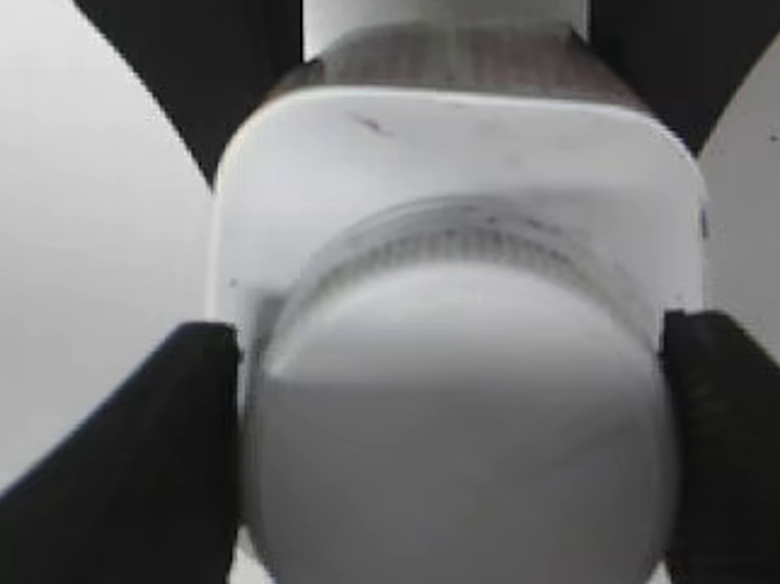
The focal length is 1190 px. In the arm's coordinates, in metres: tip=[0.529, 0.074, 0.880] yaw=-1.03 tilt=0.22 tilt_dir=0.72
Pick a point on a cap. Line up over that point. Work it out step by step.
Cap: at (456, 447)
Where the gripper would land: (449, 406)
Gap right in the picture ≈ 0.001 m
Gap up in the picture ≈ 0.004 m
Picture right, in the arm's axes = (cos(yaw), sin(yaw)) = (cos(-1.03), sin(-1.03)) = (0.515, -0.857)
Picture up, in the arm's axes = (-sin(yaw), cos(yaw)) = (0.857, 0.515)
Move = gap right · picture right + gap up · picture up = 0.001 · (0.515, -0.857) + 0.004 · (0.857, 0.515) = (0.004, 0.001) m
New position = tip + move = (0.529, 0.074) + (0.004, 0.001) = (0.533, 0.075) m
Distance to move = √(0.004² + 0.001²) = 0.004 m
Lined up before the move (within 0.02 m)? 0.004 < 0.02, so yes
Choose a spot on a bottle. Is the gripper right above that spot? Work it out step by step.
Bottle: at (456, 161)
Where the gripper would land: (449, 406)
Gap right in the picture ≈ 0.001 m
Gap up in the picture ≈ 0.023 m
Picture right, in the arm's axes = (cos(yaw), sin(yaw)) = (cos(-1.03), sin(-1.03)) = (0.515, -0.857)
Picture up, in the arm's axes = (-sin(yaw), cos(yaw)) = (0.857, 0.515)
Move = gap right · picture right + gap up · picture up = 0.001 · (0.515, -0.857) + 0.023 · (0.857, 0.515) = (0.020, 0.011) m
New position = tip + move = (0.529, 0.074) + (0.020, 0.011) = (0.549, 0.085) m
Distance to move = √(0.020² + 0.011²) = 0.023 m
Lined up (within 0.02 m)? 0.023 ≥ 0.02, so no
